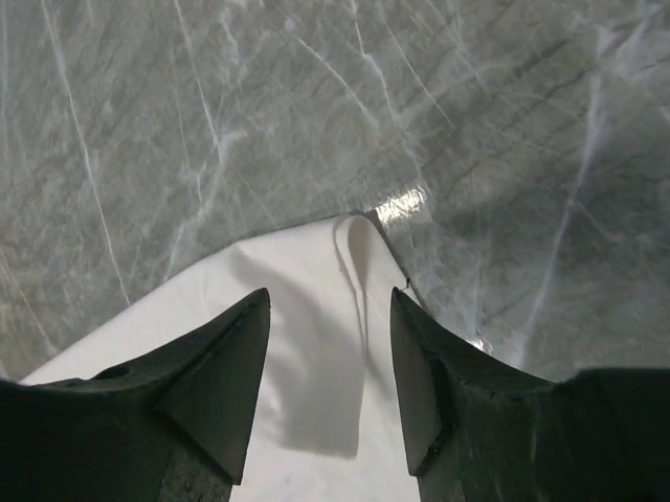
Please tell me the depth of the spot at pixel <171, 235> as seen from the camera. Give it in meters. 0.251 m
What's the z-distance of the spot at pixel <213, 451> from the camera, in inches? 3.4 in
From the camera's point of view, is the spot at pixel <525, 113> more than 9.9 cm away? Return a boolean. true
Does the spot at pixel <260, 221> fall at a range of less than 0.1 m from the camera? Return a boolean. false
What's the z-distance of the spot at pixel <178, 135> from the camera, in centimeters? 23.1 cm
